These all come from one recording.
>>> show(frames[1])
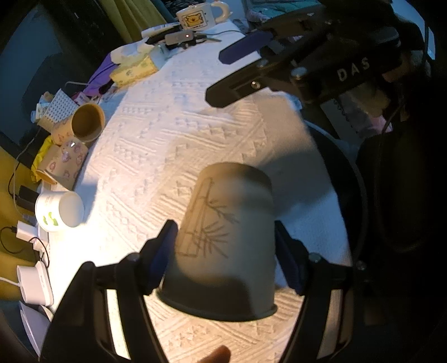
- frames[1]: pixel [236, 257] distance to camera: 0.071 m.
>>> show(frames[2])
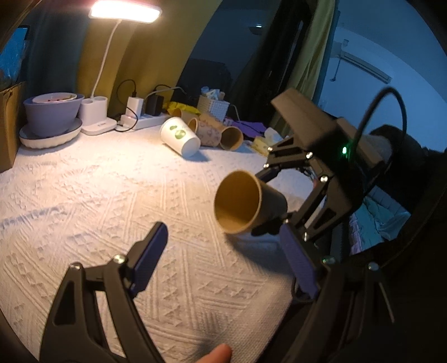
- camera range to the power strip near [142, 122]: 0.429 m.
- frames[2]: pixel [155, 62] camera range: 0.398 m.
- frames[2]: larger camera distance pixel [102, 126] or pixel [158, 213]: Pixel [102, 126].
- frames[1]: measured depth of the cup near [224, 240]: 0.074 m.
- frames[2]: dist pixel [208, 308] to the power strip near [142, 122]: 0.470 m.
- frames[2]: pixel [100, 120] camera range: 0.347 m.
